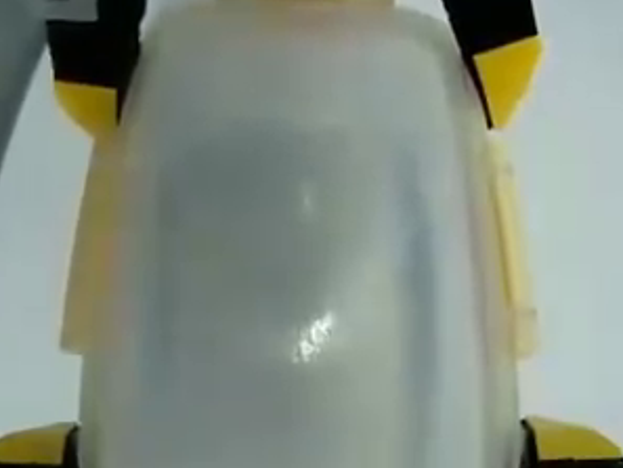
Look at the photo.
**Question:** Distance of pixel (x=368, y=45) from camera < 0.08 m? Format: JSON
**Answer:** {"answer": false}

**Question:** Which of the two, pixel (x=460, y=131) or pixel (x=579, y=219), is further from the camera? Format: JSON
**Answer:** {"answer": "pixel (x=579, y=219)"}

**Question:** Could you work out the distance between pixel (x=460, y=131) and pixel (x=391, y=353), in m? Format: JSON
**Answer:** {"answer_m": 0.081}

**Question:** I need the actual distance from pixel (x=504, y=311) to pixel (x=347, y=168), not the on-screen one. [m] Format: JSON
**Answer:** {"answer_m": 0.071}

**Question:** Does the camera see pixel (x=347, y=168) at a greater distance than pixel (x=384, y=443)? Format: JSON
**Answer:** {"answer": true}

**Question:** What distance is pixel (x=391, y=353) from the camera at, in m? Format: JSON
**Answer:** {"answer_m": 0.129}

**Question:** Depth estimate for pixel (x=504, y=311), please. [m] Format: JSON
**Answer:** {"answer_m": 0.132}

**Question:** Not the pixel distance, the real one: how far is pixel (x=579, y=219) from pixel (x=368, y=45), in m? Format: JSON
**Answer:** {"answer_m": 0.138}

